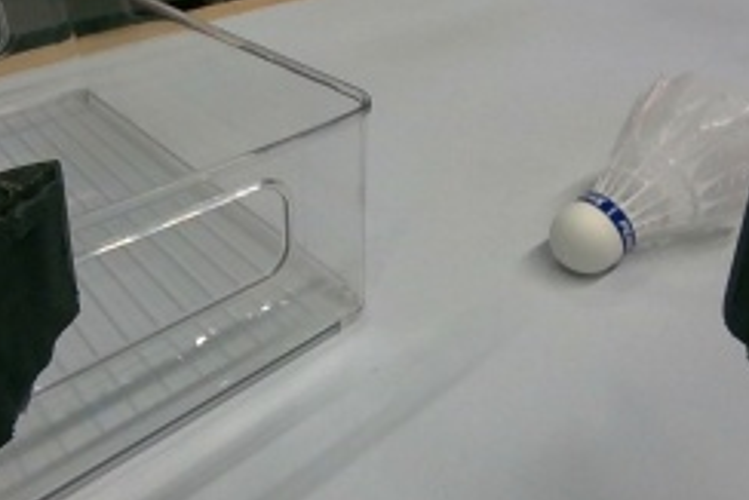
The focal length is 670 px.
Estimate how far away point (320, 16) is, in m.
0.513
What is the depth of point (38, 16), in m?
0.367
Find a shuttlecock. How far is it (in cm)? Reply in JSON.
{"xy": [670, 173], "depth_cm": 23.3}
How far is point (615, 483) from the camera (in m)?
0.171
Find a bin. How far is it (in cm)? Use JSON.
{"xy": [145, 173], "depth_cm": 31.2}
